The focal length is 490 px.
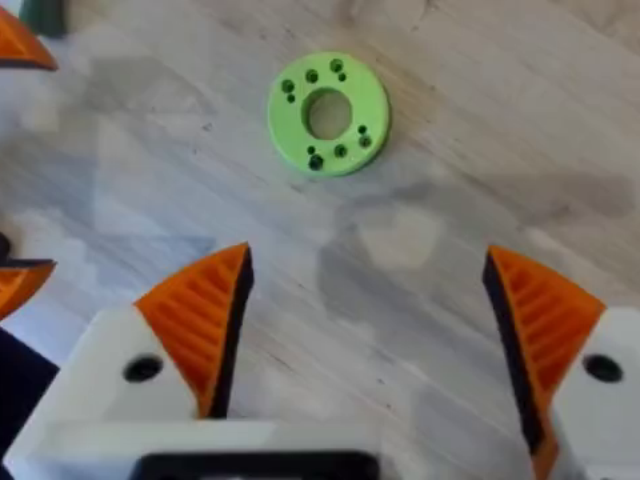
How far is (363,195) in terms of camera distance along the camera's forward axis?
0.371 metres

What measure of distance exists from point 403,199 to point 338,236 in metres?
0.058

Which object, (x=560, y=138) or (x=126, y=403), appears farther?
(x=560, y=138)

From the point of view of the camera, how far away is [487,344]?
1.201 feet

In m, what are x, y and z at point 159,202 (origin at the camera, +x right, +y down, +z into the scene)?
(-0.129, -0.031, 0.406)

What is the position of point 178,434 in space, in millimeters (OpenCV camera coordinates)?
(-29, 40, 103)

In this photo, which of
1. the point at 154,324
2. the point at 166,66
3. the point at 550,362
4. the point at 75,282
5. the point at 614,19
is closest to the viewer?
the point at 154,324

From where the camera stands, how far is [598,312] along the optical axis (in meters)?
0.182

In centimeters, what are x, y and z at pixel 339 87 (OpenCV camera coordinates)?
(1.4, -10.9, 34.5)

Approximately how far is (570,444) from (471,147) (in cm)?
24.9

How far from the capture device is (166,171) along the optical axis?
0.401 metres

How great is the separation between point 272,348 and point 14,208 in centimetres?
24.9

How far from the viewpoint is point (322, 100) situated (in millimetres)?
367

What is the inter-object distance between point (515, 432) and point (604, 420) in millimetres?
251

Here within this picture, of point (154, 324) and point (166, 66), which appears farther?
point (166, 66)

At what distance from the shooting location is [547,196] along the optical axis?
13.56 inches

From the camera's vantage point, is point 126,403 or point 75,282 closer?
point 126,403

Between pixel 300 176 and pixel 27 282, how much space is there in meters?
0.198

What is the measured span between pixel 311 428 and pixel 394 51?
314 millimetres

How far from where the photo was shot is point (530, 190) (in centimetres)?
34.6

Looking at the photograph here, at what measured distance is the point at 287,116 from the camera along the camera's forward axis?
35.5 centimetres

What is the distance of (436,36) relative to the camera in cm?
34.6

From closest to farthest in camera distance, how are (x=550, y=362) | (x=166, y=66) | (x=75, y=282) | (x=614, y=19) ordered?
(x=550, y=362) → (x=614, y=19) → (x=166, y=66) → (x=75, y=282)
